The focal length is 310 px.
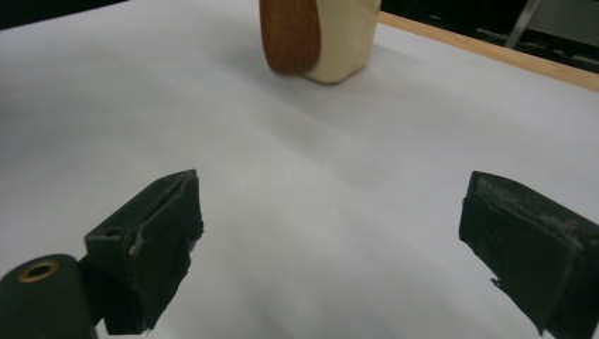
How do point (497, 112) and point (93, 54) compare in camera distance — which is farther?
point (93, 54)

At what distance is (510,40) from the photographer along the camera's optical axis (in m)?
1.414

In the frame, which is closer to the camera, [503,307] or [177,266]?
[177,266]

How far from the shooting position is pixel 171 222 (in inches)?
2.93

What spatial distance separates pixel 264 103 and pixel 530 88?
28.0 cm

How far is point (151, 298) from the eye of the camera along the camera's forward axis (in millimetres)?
67

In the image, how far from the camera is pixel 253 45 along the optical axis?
1.242 feet

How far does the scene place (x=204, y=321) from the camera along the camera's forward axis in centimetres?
16.0

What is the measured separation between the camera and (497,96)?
12.22 inches

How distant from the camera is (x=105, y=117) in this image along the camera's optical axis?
0.907 ft

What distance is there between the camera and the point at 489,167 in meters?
0.240

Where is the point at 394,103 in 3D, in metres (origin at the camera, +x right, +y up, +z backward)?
(0.093, 0.064, -0.299)

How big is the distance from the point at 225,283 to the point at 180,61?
27.4 cm

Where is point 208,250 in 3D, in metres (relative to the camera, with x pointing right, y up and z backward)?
(-0.056, -0.050, -0.188)

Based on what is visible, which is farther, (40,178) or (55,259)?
(40,178)

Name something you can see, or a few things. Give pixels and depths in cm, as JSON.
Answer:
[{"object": "cup", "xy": [346, 38], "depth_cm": 28.2}]

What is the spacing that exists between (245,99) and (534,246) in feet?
0.883

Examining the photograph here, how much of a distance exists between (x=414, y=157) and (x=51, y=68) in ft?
1.276
